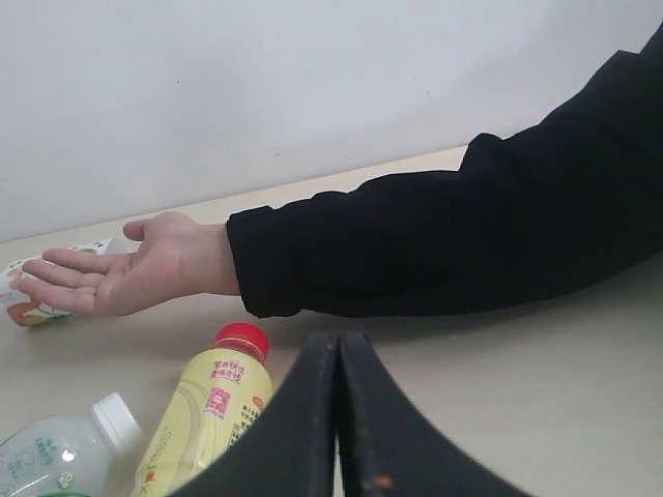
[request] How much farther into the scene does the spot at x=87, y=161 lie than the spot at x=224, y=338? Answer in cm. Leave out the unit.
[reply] 31.4
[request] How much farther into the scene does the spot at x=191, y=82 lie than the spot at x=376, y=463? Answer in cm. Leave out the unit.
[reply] 57.0
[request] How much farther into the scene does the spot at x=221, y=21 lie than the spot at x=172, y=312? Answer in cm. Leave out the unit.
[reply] 9.0
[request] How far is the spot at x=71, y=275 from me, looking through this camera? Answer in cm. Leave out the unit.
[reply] 47.2
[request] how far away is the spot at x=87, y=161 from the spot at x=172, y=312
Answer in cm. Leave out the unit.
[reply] 30.7
